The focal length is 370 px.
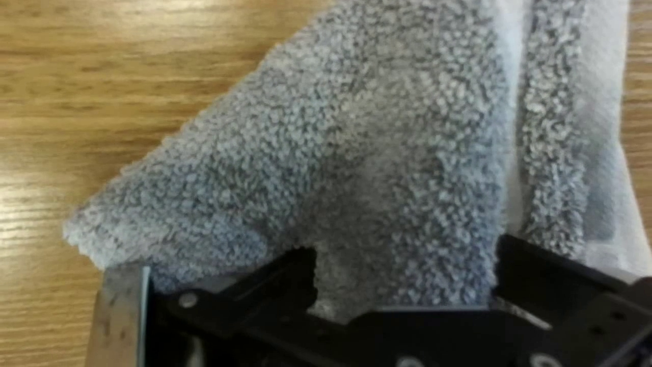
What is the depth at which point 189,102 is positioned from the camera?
12.4cm

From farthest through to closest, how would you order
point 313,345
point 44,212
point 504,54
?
point 44,212 > point 504,54 > point 313,345

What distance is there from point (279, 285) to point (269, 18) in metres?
0.082

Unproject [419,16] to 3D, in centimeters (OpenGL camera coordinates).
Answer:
(2.7, 4.9, -10.9)

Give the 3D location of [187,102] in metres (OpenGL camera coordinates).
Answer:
(-0.046, 0.027, -0.124)

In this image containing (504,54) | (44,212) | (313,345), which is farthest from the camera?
(44,212)

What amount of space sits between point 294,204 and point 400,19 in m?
0.067

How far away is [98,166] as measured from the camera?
0.418 ft

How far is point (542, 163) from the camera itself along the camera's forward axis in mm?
128

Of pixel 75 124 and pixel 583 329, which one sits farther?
pixel 75 124

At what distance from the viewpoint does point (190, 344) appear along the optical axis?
89mm

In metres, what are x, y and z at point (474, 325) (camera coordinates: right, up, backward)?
(0.034, -0.032, -0.084)

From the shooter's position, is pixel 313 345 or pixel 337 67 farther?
pixel 337 67

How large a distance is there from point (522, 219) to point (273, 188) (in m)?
0.089

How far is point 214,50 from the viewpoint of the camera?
0.118m

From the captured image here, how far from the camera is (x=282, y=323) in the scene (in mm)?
83

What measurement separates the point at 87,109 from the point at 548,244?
0.164 m

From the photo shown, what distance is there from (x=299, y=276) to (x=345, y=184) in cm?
3.4

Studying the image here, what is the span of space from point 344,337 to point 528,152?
9.3cm

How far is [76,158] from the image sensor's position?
12.6 cm

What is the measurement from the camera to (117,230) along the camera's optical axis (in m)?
0.118

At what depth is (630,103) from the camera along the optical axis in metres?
0.138
